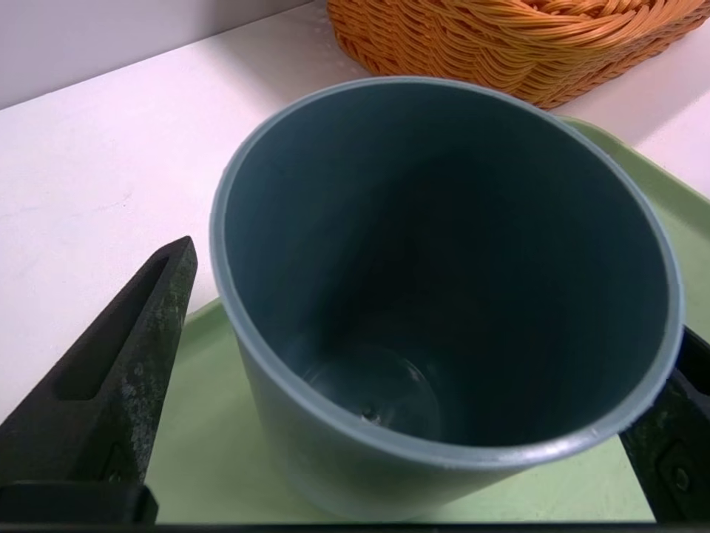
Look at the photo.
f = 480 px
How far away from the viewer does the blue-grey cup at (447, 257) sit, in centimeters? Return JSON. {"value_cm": 12.1}
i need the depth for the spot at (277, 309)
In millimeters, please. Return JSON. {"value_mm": 120}
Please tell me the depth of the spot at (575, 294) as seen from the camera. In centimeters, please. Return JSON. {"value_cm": 8.9}
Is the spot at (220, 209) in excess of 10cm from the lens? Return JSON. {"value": false}
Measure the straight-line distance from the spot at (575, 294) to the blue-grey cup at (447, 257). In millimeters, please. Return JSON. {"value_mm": 37}
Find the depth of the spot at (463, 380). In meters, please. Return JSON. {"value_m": 0.136}
